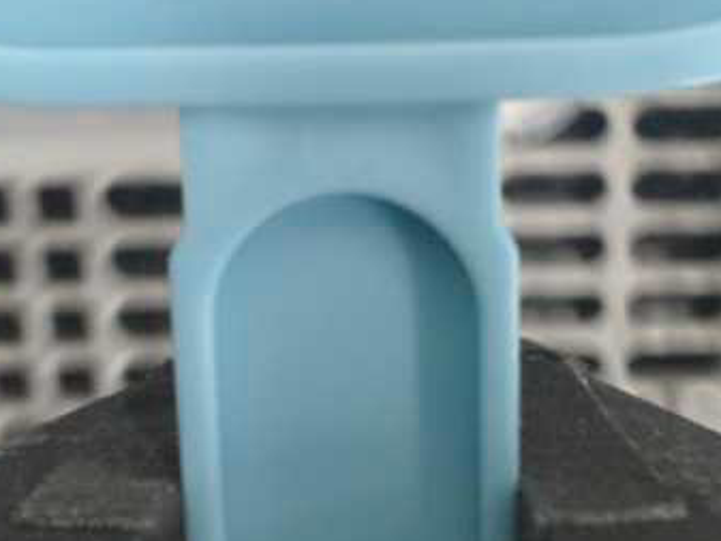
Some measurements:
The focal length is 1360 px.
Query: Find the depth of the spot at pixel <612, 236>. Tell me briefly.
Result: 0.304 m, roughly.
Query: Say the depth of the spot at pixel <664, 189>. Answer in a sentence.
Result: The depth is 0.306 m.
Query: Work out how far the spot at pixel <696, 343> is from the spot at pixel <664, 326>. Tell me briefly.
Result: Roughly 0.010 m in a straight line.
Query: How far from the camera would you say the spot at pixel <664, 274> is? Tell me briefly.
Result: 0.307 m.
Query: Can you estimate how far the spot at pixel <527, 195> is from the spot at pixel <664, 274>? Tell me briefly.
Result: About 0.036 m apart.
